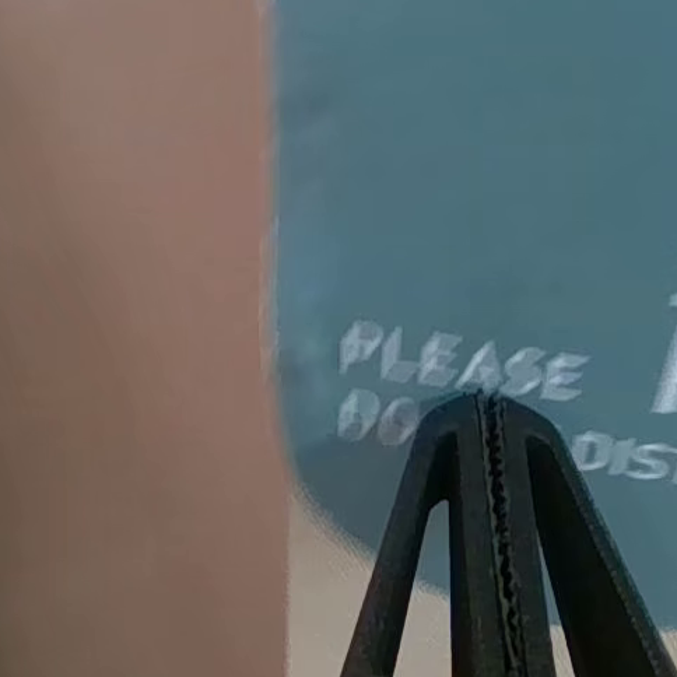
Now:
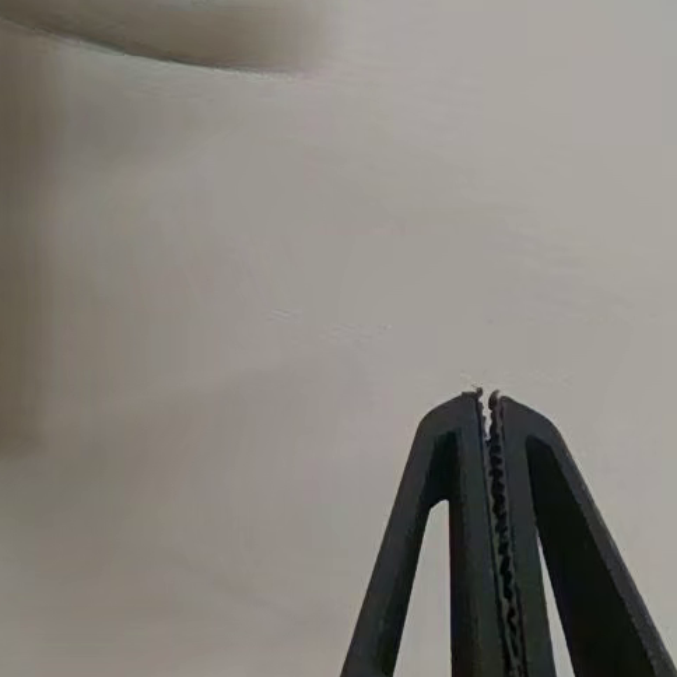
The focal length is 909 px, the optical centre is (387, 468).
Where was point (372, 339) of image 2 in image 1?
out of view
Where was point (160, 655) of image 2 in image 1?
out of view
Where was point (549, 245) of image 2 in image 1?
out of view
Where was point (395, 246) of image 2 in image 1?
out of view
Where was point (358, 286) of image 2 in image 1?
out of view
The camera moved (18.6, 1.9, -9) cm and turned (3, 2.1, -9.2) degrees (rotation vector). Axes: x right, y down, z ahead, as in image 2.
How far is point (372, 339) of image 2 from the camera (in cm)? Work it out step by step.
In image 1: out of view, so can't triangulate
Estimated depth ≈ 20.8 cm
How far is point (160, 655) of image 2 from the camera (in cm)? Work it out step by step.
In image 1: out of view, so can't triangulate
Estimated depth ≈ 28.7 cm
